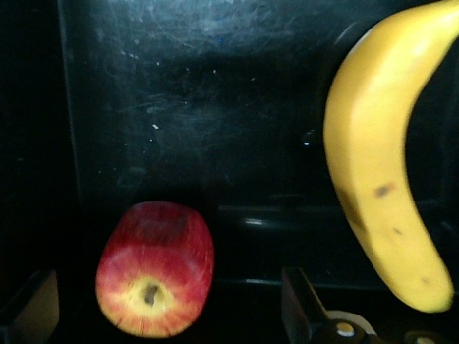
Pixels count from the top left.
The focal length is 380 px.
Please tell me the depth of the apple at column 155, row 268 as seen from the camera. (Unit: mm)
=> About 195 mm
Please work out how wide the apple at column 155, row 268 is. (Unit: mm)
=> About 60 mm
